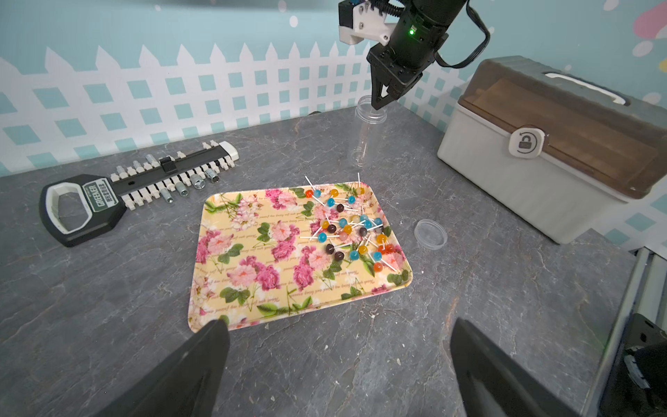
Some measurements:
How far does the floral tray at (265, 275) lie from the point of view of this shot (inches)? 12.7 in
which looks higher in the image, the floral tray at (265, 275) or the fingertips the floral tray at (265, 275)
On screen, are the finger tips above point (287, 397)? yes
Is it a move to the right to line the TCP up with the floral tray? no
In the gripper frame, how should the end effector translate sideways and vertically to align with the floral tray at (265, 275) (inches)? 3.9 in to the left / 5.6 in down
